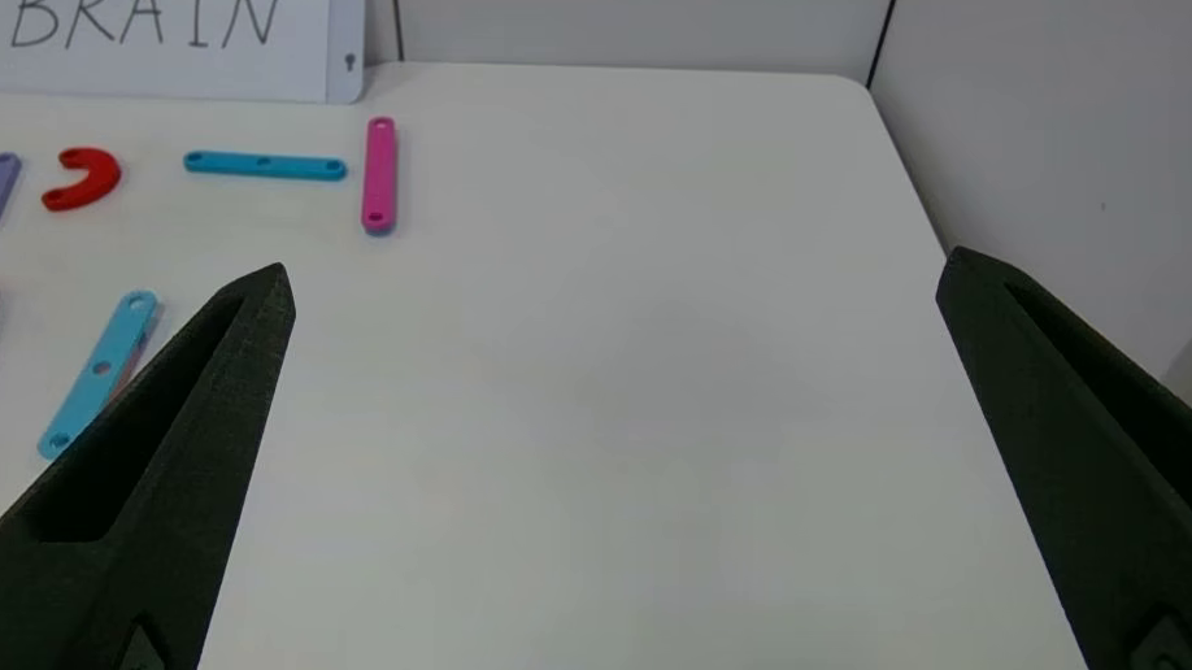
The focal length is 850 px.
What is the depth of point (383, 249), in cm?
53.5
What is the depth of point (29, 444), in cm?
42.4
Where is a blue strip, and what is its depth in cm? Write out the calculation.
Pixel: (208, 161)
Edge pixels: (183, 161), (346, 170)
Apparent span = sqrt((346 - 183)^2 + (170 - 161)^2) = 163 px
True span ≈ 11.6 cm
Distance from the camera = focal length * true span / apparent span = 850 * 11.6 / 163 = 60.5 cm
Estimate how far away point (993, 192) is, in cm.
54.1
